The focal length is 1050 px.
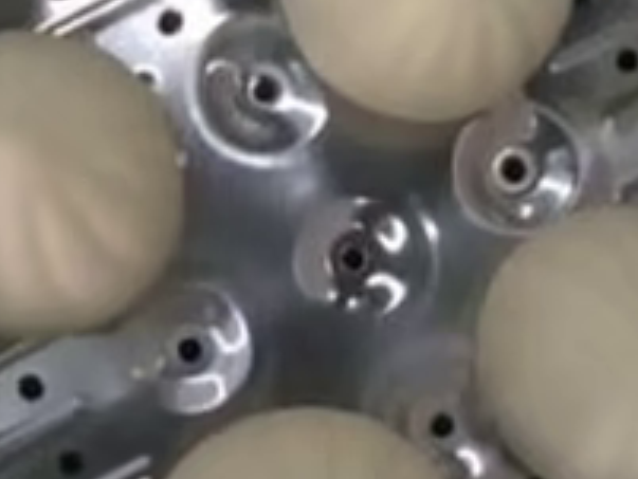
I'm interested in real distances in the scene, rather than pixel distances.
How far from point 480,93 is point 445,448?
0.09m

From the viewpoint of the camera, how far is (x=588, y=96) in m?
0.29

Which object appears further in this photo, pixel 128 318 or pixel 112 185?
pixel 128 318

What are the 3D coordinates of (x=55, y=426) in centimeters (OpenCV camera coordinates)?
(-7.1, 5.0, 27.4)

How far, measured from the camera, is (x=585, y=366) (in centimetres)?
25.1

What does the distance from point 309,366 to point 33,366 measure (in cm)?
7.4

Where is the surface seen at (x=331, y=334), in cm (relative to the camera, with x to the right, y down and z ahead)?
(0.3, 2.6, 28.1)

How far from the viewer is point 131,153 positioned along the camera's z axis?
0.25 m

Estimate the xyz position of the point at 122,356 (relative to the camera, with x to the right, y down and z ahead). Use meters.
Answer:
(-0.053, 0.032, 0.278)

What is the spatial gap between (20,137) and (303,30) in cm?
7.7

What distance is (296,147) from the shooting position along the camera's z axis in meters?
0.29

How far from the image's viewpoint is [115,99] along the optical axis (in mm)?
254

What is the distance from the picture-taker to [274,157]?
288 mm

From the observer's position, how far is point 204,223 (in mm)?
284

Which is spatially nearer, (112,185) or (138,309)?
(112,185)

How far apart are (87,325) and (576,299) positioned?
0.12m

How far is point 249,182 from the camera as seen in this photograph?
0.940ft

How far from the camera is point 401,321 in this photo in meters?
0.28

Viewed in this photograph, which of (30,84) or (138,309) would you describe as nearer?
(30,84)

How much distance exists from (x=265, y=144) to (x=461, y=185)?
54 millimetres

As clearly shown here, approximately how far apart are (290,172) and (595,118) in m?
0.08
